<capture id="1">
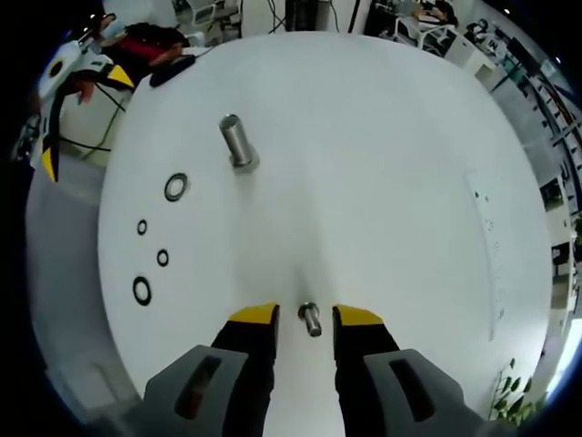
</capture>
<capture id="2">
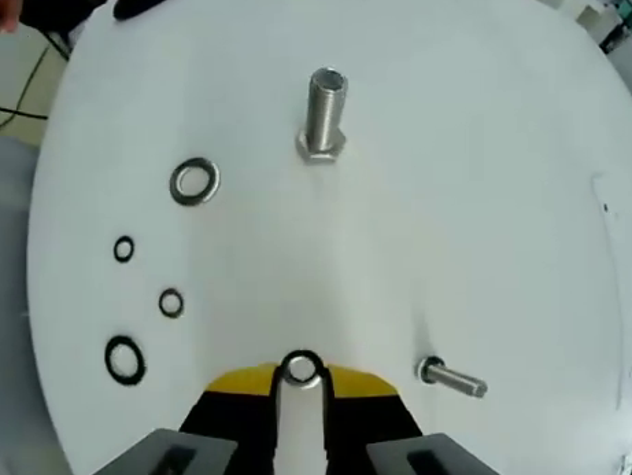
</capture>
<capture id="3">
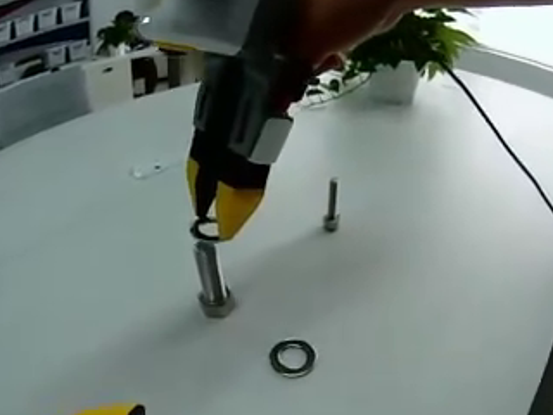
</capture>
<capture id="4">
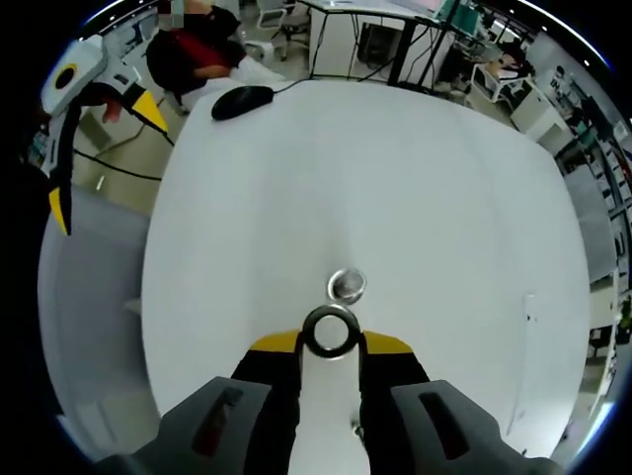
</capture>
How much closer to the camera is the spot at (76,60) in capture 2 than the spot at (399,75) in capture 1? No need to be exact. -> 5 centimeters.
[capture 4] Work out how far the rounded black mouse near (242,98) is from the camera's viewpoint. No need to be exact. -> Around 26 centimeters.
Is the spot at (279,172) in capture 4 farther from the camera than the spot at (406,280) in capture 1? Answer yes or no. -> Yes.
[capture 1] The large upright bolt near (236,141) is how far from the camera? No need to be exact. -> Around 15 centimeters.
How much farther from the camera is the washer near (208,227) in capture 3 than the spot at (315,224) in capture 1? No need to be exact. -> 9 centimeters.
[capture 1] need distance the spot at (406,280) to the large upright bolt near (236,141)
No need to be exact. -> Around 21 centimeters.
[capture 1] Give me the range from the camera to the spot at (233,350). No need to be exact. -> Around 6 centimeters.
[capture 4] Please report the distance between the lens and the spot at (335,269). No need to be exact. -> Around 22 centimeters.
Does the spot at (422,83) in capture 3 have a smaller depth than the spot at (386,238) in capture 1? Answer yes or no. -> No.
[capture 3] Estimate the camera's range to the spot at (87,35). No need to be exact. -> Around 342 centimeters.
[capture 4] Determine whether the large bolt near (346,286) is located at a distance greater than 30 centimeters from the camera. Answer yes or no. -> No.
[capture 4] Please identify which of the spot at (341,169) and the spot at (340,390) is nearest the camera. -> The spot at (340,390).
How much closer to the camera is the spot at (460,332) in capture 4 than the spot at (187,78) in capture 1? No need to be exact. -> 4 centimeters.
